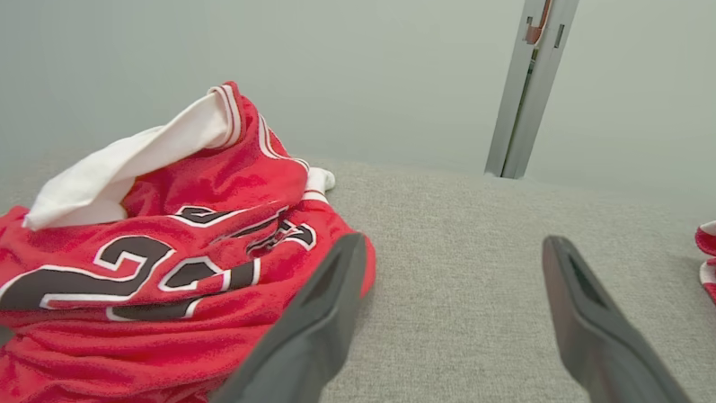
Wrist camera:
> For this image, determine the depth of the spot at pixel (661, 170). A rough figure will do.
Roughly 73 centimeters.
> For this image, determine the depth of the spot at pixel (472, 316). A rough figure will do.
Roughly 26 centimeters.
> For this image, determine the depth of the spot at pixel (353, 63). A rough figure will do.
Roughly 71 centimeters.
> For this image, determine the depth of the spot at pixel (269, 249). A rough figure will do.
Roughly 24 centimeters.
> For this image, determine the depth of the spot at pixel (470, 31). A rough figure will do.
Roughly 66 centimeters.
> For this image, determine the depth of the spot at pixel (392, 282). A rough figure will do.
Roughly 28 centimeters.
> How far off is the spot at pixel (520, 50) from whoever took this picture? A rough figure will do.
Roughly 67 centimeters.
> Report the point-to-point distance between the spot at pixel (472, 316) and the spot at pixel (392, 282). A rough figure will do.
Roughly 6 centimeters.
